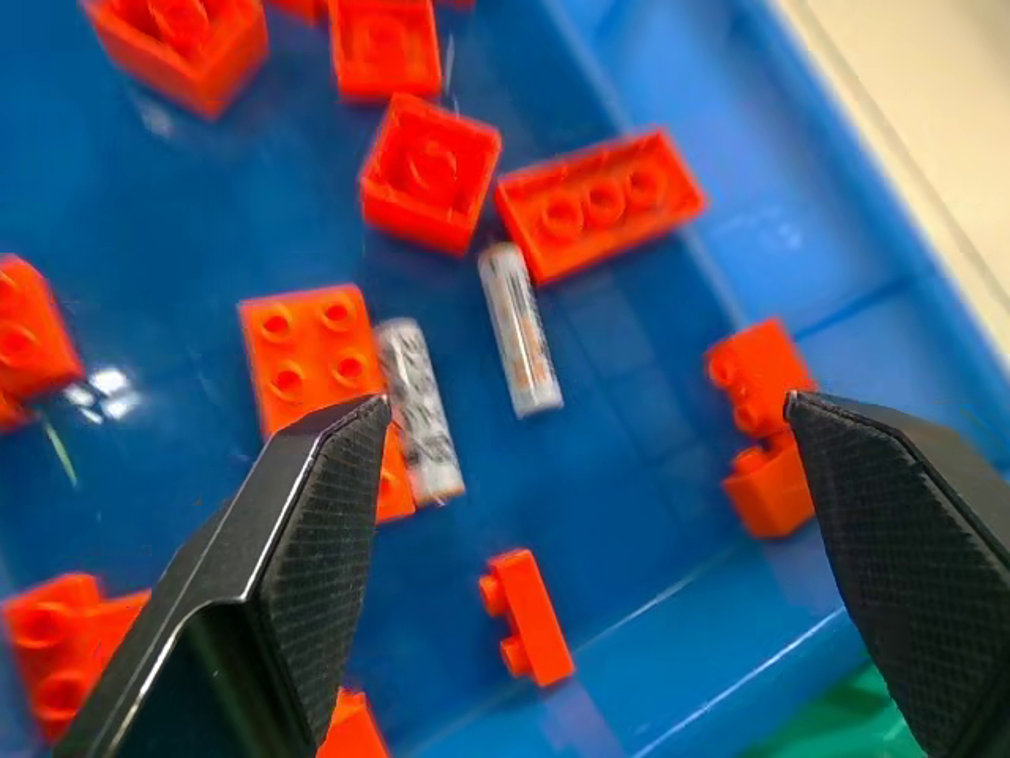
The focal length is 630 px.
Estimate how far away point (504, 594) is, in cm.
14.6
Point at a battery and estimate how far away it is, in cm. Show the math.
Position in the image: (534, 387)
Endpoints: (497, 246), (540, 411)
Size in the image = sqrt((540 - 497)**2 + (411 - 246)**2) = 171 px
Real size ~ 4.7 cm
Depth = focal length * real size / size in the image = 630 * 4.7 / 171 = 17.3 cm
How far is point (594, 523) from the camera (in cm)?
16.5
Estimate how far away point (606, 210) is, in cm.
17.8
